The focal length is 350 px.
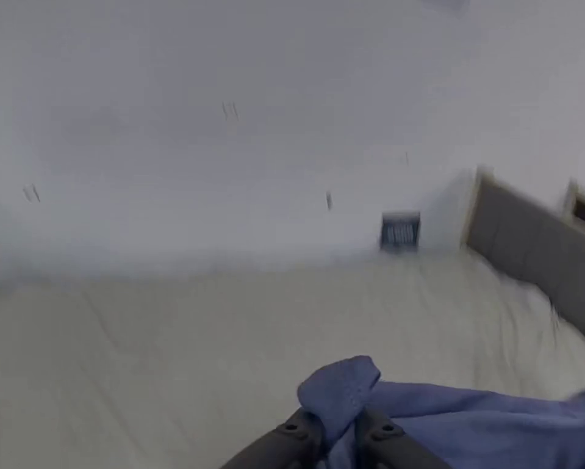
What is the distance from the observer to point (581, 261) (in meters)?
0.750

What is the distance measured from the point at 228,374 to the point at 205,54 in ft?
2.746

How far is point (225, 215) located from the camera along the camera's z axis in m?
1.106

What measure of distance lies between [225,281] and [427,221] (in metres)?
0.826

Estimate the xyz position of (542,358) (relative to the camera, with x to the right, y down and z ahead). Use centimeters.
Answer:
(63.3, 31.1, 68.5)

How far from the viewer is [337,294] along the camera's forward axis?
0.984m

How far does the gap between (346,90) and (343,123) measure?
4.26 inches

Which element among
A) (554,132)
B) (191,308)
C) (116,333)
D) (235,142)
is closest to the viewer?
(116,333)

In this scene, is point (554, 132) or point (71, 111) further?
point (554, 132)

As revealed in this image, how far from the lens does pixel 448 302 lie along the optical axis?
947 millimetres

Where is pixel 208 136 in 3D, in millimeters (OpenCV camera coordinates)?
(-254, -291, 996)

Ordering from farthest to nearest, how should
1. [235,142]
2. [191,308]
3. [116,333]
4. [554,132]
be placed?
[554,132] → [235,142] → [191,308] → [116,333]

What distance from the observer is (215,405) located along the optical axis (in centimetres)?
60.2

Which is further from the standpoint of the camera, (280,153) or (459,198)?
(459,198)

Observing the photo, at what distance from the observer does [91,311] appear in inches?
32.82

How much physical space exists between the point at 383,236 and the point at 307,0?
873 mm

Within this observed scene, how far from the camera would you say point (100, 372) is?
646mm

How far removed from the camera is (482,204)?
46.69 inches

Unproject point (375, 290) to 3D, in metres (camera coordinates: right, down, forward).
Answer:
(0.249, 0.168, 1.012)

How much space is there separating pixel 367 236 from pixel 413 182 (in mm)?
270

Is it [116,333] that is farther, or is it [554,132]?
[554,132]

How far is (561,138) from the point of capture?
4.373 ft

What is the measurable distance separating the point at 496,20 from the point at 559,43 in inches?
17.35
